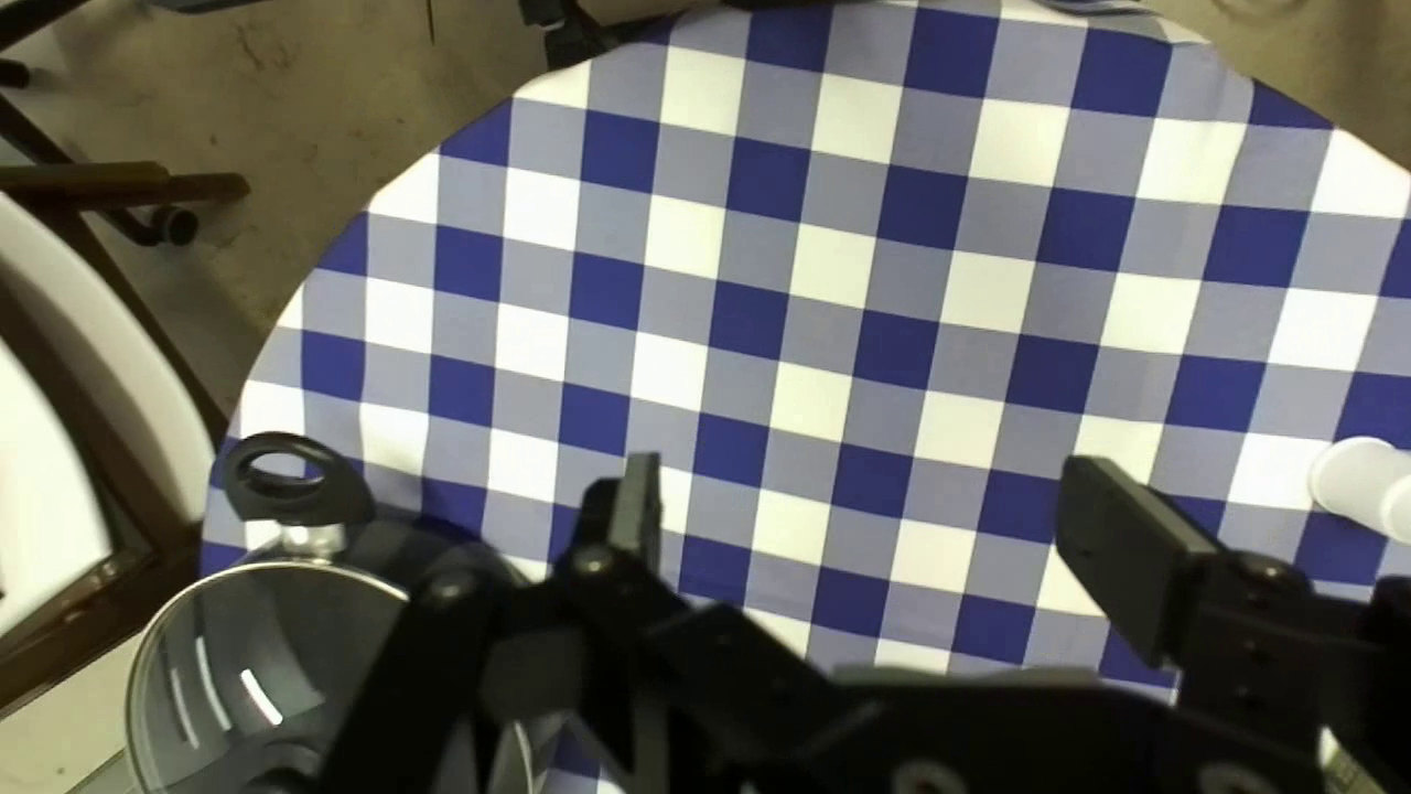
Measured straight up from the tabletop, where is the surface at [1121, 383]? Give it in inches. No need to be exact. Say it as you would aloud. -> Zero inches.
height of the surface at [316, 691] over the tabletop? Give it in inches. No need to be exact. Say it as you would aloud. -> Four inches.
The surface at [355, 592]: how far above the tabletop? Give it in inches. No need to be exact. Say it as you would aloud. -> Four inches.
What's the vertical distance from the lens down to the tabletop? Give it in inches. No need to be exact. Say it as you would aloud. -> Eighteen inches.
